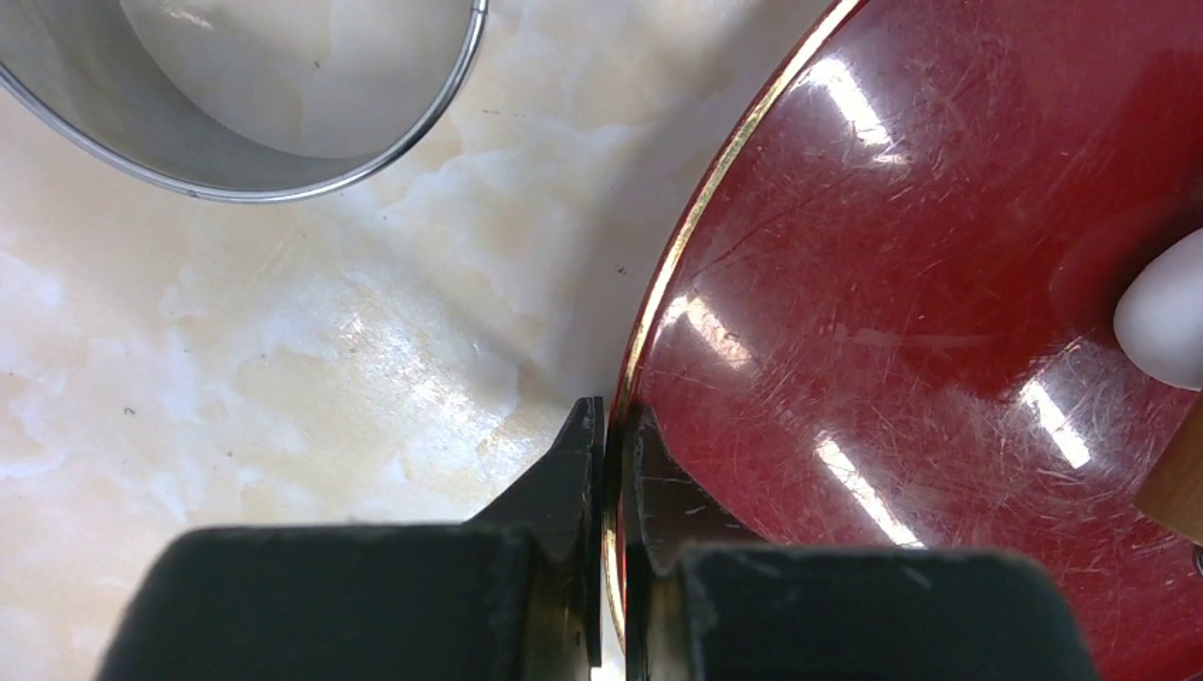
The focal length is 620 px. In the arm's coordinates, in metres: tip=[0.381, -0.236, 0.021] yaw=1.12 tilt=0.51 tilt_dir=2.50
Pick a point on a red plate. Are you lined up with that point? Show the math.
Red plate: at (887, 382)
Where the gripper would land: (611, 419)
Error right in the picture ≈ 0.069 m
Error up in the picture ≈ 0.008 m
Picture right, in the arm's axes = (cos(yaw), sin(yaw)) = (cos(1.12), sin(1.12)) = (0.436, 0.900)
Picture up, in the arm's axes = (-sin(yaw), cos(yaw)) = (-0.900, 0.436)
Move = error right × picture right + error up × picture up = 0.069 × (0.436, 0.900) + 0.008 × (-0.900, 0.436) = (0.023, 0.066) m
Target = tip + move = (0.381, -0.236) + (0.023, 0.066) = (0.404, -0.170) m
Length of the move = √(0.023² + 0.066²) = 0.070 m
Lined up (within 0.02 m)? 0.070 ≥ 0.02, so no
